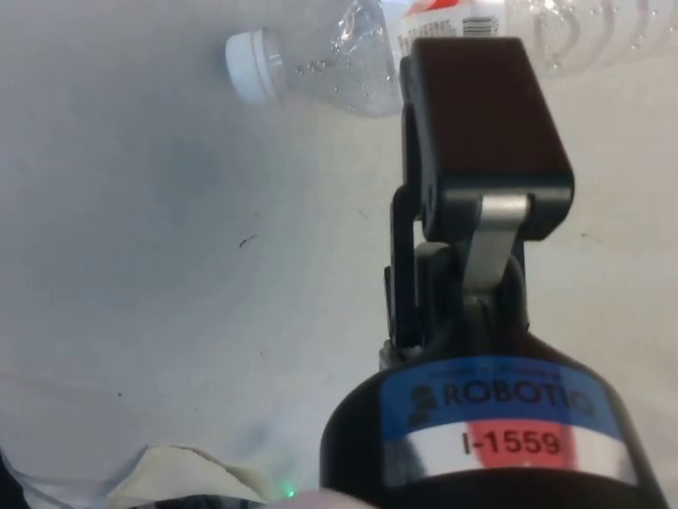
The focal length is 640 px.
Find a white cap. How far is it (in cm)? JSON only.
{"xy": [246, 52], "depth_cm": 29.0}
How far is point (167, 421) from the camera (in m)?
0.582
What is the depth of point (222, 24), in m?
0.319
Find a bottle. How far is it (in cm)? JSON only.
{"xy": [335, 52], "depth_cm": 27.5}
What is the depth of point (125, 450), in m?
0.614
